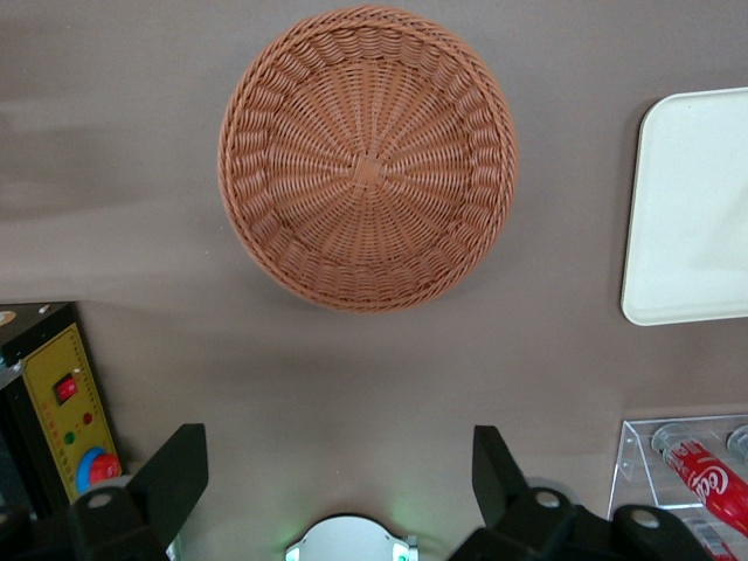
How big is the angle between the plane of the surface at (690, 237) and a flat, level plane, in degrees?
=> Around 1°
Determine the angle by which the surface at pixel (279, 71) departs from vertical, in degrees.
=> Around 28°
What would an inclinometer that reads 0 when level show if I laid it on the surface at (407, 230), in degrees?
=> Around 3°
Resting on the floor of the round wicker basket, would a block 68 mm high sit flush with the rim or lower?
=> No
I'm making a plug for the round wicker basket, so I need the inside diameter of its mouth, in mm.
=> Around 273 mm
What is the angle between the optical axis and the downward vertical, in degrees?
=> Around 20°
